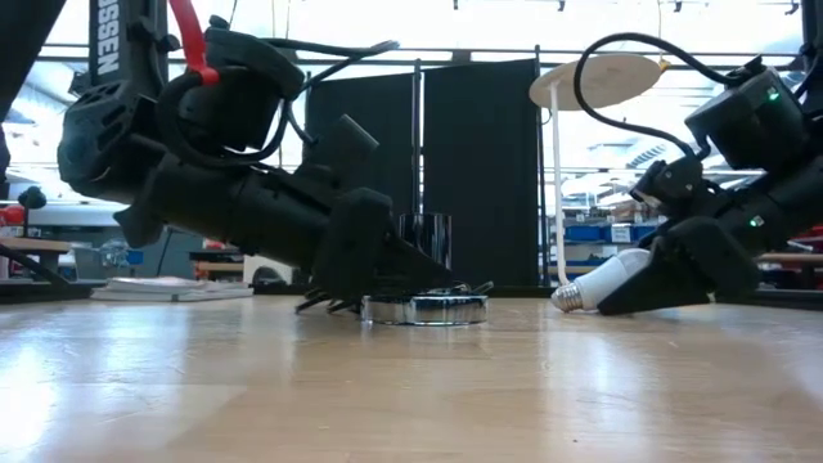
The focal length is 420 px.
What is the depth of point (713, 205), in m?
0.343
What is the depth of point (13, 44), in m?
0.359
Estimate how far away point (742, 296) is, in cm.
28.1
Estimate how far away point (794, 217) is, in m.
0.324
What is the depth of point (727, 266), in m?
0.283
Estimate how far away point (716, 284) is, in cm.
28.4
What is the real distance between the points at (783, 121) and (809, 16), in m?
0.149
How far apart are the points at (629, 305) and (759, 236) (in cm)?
11.2
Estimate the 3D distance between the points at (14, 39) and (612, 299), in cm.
55.3
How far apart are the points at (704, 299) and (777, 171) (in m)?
0.134
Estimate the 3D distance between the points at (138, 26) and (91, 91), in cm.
5.9
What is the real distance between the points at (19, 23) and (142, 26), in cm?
14.2
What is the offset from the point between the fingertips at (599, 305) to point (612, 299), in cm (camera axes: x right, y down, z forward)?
-0.8, -1.3, -4.2
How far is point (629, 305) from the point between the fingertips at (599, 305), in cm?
4.9
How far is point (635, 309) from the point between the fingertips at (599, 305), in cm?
5.2
